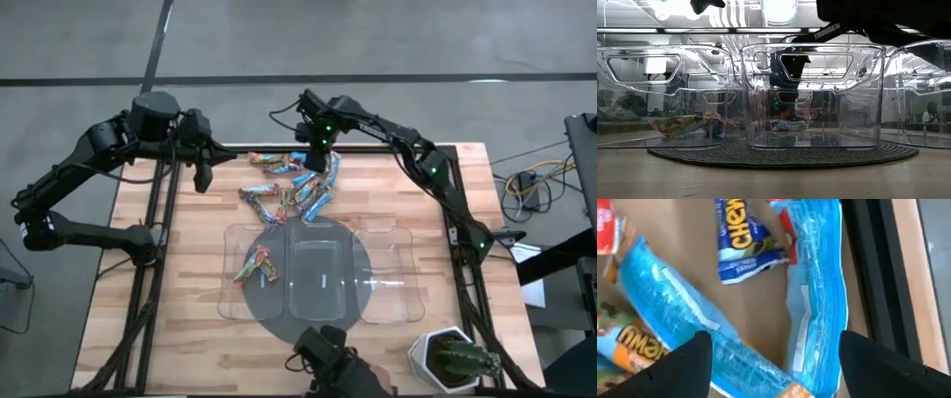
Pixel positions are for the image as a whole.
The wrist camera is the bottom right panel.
### Is the gripper currently to the right of the black frame rail at (863, 244), so that it must move left? True or false?
false

### Determine the vertical component, in the gripper camera image, of the black frame rail at (863, 244)'s offset from the gripper's pointing line.
2.7 cm up

### how far forward along the approach axis is the black frame rail at (863, 244) relative to the finger tips
~6.0 cm

